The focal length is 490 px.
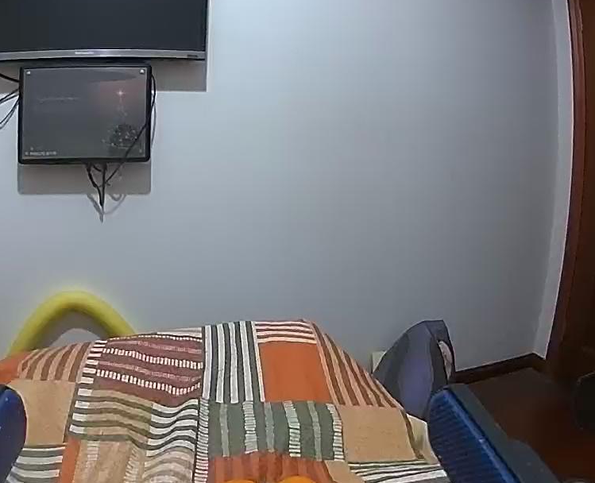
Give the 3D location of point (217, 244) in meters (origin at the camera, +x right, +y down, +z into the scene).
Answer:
(-0.259, 0.009, 1.568)

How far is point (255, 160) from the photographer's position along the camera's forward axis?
5.145 ft

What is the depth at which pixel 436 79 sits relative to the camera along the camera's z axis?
1779mm

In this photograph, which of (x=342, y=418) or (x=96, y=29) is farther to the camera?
(x=96, y=29)

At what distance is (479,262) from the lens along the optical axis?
2.019 metres

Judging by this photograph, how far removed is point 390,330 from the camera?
1895 mm

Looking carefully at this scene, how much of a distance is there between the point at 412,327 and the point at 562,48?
153.9cm

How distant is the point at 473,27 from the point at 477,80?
22.8 centimetres

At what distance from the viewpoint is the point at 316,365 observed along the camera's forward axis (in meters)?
0.873

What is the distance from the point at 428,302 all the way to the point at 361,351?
0.350 metres

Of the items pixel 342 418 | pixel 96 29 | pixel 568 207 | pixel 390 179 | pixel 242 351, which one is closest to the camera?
pixel 342 418

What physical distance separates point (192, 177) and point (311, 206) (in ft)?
1.372

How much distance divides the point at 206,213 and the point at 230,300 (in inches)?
12.11

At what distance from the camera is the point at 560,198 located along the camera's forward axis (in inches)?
83.83

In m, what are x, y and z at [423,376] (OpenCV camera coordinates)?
(0.452, 0.471, 1.645)

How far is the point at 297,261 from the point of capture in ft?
5.535

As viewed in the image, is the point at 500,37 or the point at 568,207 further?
the point at 568,207

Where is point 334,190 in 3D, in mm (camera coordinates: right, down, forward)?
(128, -177, 1691)

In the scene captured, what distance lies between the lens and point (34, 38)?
117.2 centimetres

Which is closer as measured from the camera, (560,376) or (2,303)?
(2,303)

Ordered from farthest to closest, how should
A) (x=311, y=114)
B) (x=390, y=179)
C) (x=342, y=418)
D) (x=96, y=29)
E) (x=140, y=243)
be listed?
1. (x=390, y=179)
2. (x=311, y=114)
3. (x=140, y=243)
4. (x=96, y=29)
5. (x=342, y=418)

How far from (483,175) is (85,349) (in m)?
1.707

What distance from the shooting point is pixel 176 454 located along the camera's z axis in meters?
0.592
